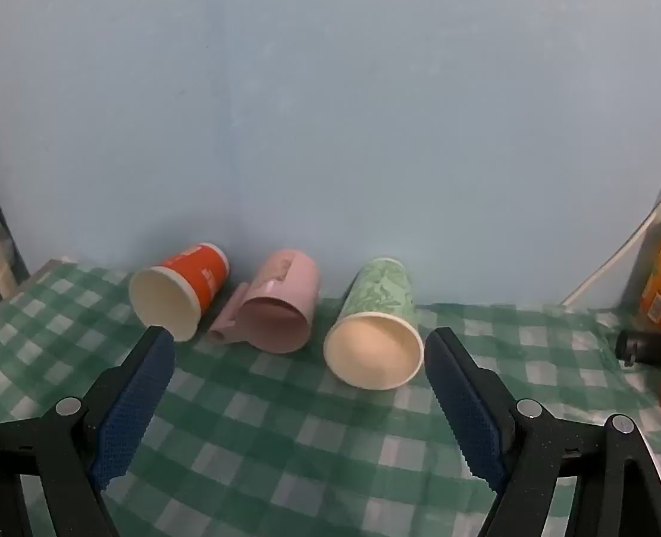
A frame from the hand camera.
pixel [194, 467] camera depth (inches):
10
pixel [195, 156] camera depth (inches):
15
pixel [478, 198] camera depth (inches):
14
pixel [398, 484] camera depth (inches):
10
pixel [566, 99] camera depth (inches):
11
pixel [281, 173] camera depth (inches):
15
